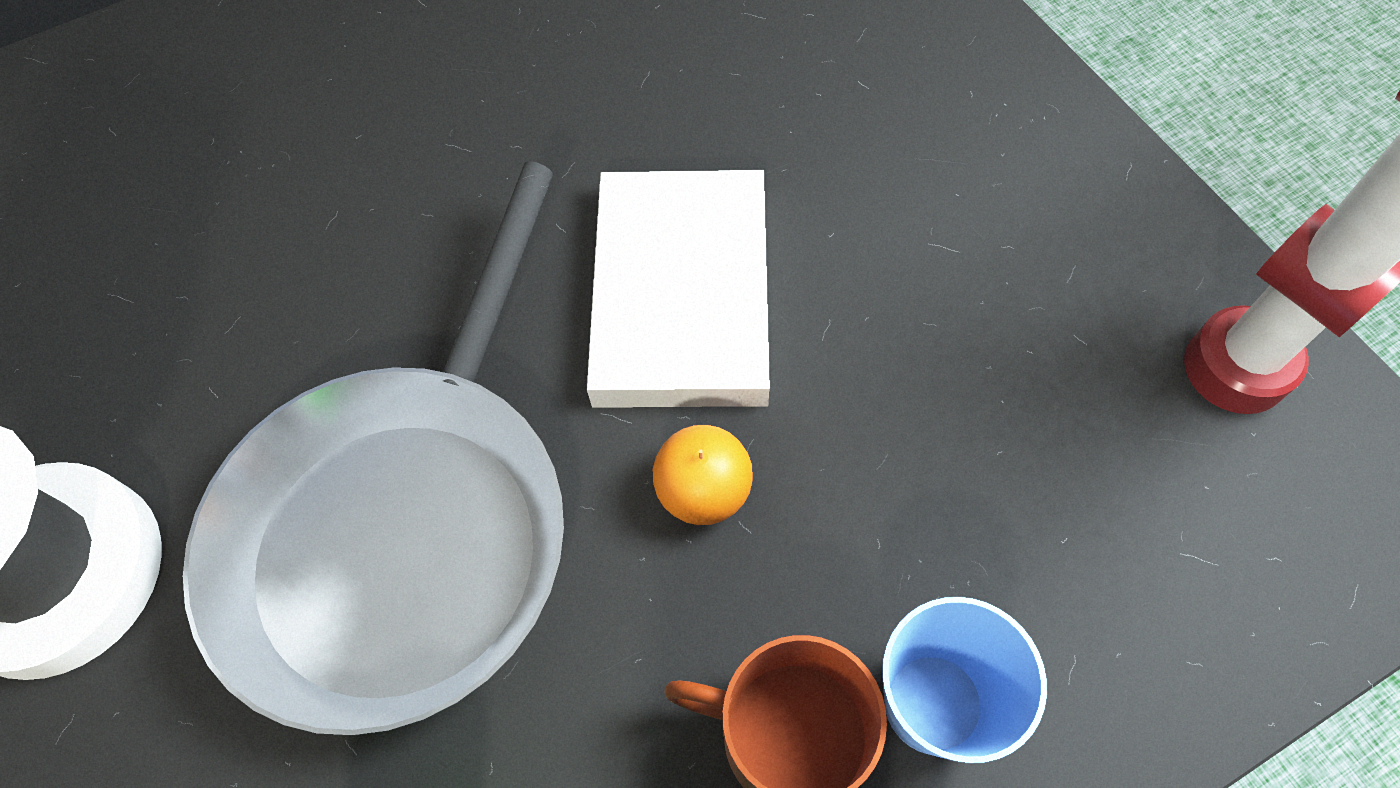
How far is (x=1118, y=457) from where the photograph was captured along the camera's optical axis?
684 mm

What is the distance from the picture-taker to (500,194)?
2.618ft

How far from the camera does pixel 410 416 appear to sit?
700 millimetres

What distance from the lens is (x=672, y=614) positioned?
64.6 cm

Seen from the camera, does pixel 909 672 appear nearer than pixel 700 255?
Yes

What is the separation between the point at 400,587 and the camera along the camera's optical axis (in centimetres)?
65.6

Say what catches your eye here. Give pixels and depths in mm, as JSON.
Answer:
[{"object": "mug", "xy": [795, 715], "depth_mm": 613}, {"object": "pan", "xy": [381, 533], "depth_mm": 672}]

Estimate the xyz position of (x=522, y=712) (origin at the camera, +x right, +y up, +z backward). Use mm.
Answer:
(-111, -199, -622)

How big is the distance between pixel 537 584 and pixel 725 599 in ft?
0.400

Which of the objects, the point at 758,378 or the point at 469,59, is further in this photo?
the point at 469,59

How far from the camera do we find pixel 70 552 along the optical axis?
2.036 ft

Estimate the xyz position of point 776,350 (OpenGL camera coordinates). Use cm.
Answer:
(5.6, 3.2, -72.8)

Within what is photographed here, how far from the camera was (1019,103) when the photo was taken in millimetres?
822

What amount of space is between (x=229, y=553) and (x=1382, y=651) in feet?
2.420

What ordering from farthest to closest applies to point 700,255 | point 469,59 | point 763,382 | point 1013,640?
point 469,59, point 700,255, point 763,382, point 1013,640

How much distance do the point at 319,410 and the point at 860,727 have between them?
0.414m

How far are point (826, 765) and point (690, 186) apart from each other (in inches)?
16.61

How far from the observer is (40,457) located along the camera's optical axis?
2.327ft
